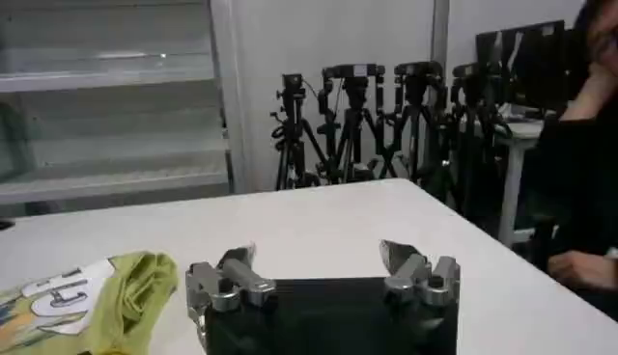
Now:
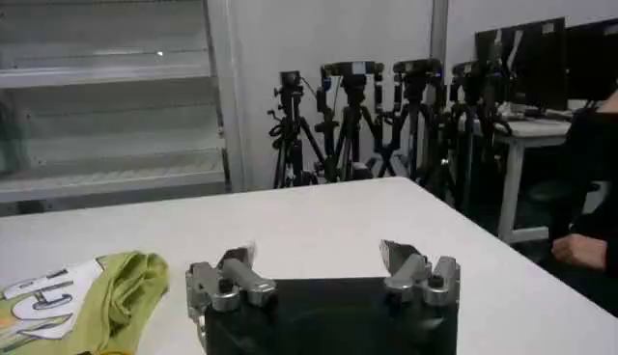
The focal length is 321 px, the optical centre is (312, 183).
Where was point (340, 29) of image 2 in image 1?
out of view
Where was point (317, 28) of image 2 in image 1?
out of view
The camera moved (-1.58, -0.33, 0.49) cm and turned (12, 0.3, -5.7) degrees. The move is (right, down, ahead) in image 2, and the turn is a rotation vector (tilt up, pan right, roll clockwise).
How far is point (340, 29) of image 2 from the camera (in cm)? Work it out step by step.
Same point in image 1: out of view, so can't triangulate
Depth ≈ 170.8 cm
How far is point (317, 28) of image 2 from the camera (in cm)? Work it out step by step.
Same point in image 1: out of view, so can't triangulate
Depth ≈ 168.7 cm
